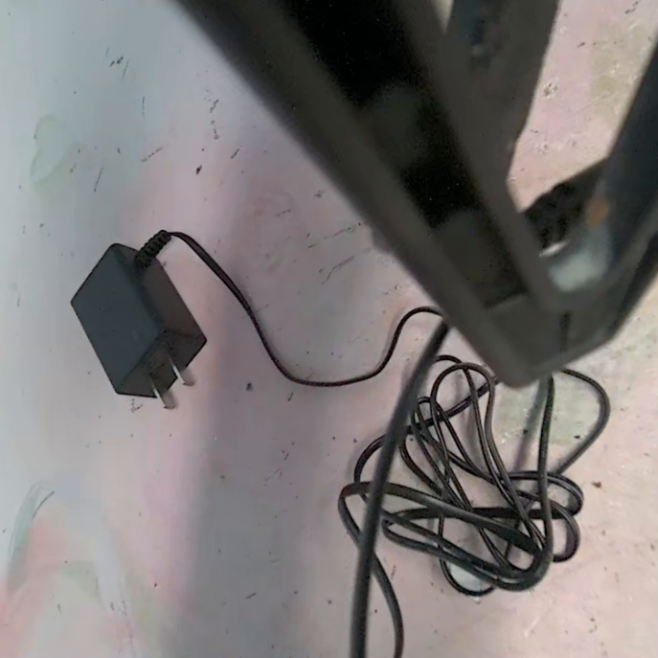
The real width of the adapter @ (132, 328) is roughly 4 centimeters.
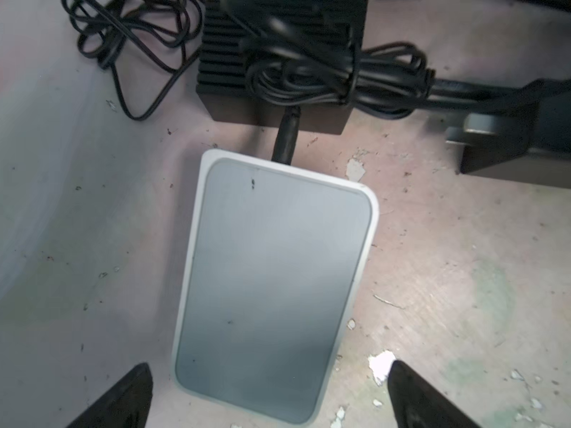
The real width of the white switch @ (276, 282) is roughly 7 centimeters.
